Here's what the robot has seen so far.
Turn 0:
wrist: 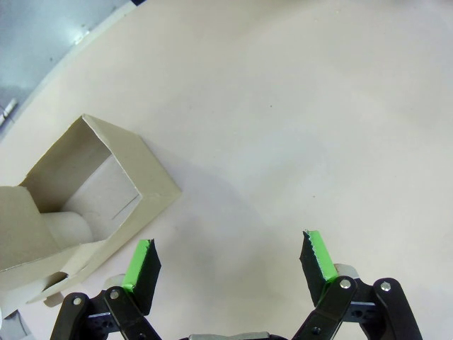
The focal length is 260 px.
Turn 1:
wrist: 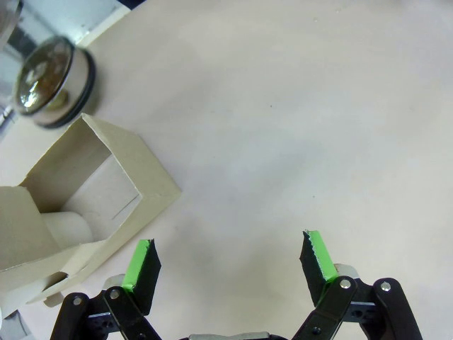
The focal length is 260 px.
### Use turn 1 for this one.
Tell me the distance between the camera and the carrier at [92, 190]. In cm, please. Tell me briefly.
Estimated at 26.4 cm.

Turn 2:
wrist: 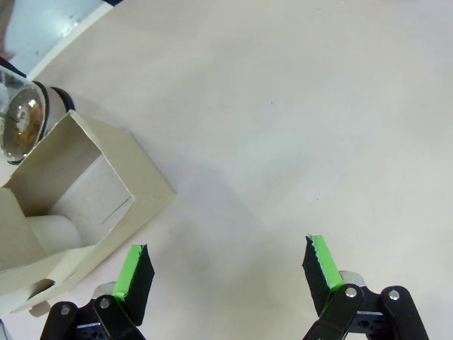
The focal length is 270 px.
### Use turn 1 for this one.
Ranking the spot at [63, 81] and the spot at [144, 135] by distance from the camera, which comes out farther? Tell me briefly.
The more distant is the spot at [144, 135].

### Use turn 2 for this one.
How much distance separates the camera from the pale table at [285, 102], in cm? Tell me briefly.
I'd say 24.4 cm.

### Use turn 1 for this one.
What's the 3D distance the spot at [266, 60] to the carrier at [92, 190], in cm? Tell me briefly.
23.8 cm

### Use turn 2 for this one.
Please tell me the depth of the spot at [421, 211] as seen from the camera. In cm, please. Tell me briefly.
21.7 cm from the camera.

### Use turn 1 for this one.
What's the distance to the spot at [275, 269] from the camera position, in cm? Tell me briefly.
Estimated at 23.1 cm.

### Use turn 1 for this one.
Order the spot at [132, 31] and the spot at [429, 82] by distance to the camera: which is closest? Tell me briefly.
The spot at [429, 82] is closest.

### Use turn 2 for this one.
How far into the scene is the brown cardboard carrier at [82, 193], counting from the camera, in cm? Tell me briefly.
Roughly 26.2 cm from the viewpoint.

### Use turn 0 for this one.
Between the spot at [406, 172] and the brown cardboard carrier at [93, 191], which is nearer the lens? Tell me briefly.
Pretty sure it's the spot at [406, 172].

